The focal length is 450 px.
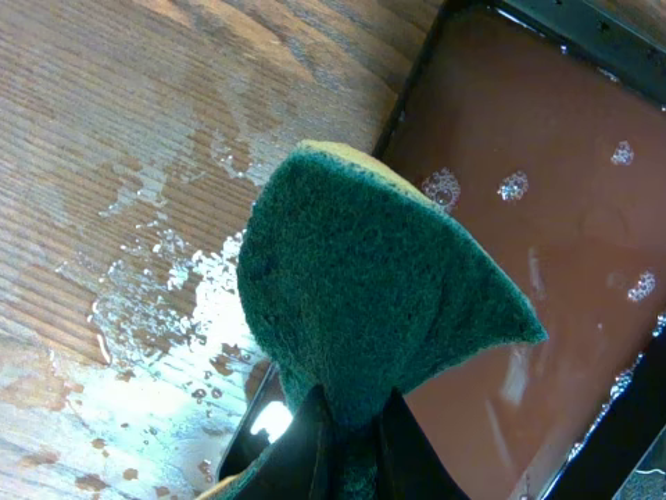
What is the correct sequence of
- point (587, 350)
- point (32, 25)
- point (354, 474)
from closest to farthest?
1. point (354, 474)
2. point (32, 25)
3. point (587, 350)

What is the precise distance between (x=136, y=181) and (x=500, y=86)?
0.593 ft

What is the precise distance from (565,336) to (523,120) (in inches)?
4.61

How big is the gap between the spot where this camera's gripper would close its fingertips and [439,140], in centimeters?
15.4

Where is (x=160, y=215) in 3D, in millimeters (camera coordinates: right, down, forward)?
(-86, -17, 229)

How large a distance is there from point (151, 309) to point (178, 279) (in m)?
0.022

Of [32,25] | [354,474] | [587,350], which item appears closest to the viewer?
[354,474]

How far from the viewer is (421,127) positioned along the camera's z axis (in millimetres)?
212

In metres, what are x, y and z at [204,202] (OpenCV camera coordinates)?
(-0.063, -0.024, 0.227)

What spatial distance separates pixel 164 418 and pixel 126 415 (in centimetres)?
2.1

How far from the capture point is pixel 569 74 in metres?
0.206

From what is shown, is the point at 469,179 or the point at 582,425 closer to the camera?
the point at 469,179

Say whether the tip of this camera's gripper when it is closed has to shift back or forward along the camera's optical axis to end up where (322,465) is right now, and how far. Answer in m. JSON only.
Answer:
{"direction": "back", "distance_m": 0.027}

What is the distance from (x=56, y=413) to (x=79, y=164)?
142 mm

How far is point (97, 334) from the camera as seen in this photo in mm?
246

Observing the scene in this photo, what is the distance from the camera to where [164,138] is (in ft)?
0.720

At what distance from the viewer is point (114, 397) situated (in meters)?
0.255

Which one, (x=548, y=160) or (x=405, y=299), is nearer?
(x=405, y=299)

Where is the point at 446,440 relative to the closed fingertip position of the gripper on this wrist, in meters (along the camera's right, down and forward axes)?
(0.062, 0.076, 0.160)

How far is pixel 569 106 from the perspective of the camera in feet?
0.686

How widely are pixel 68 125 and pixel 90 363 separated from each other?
125 mm

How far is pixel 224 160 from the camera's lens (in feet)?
0.728

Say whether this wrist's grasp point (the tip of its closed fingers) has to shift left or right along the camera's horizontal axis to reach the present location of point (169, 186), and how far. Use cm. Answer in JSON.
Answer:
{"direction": "left", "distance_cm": 8.3}

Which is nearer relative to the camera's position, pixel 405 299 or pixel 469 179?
pixel 405 299

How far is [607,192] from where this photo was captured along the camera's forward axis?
0.219m

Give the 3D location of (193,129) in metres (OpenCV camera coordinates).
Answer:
(-0.066, -0.057, 0.218)

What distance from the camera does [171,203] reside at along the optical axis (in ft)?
0.746
